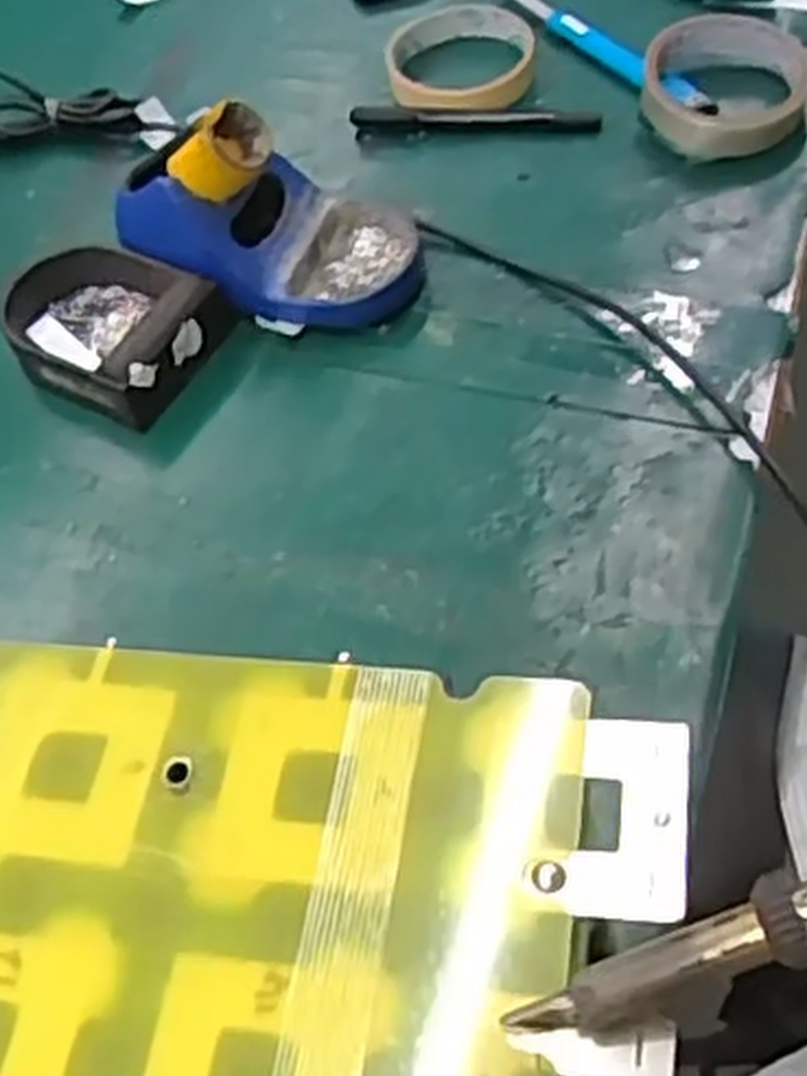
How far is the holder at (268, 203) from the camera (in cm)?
60.0
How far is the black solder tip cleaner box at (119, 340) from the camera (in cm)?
60.3
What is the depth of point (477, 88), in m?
0.699
